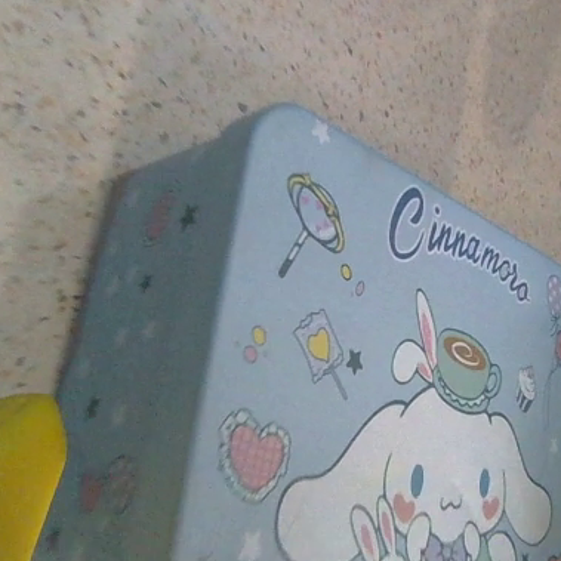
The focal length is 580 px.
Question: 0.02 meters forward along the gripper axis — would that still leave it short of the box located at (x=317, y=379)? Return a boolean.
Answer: true

